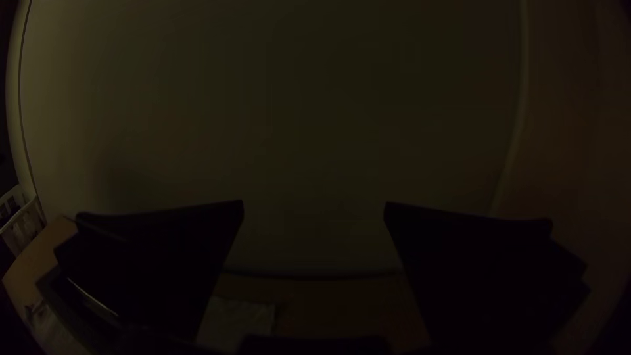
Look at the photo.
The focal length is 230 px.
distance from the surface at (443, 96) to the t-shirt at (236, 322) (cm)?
57.1 centimeters
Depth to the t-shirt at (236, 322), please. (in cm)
31.3 centimeters
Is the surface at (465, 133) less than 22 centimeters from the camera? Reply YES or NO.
NO
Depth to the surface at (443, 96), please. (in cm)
35.8 centimeters
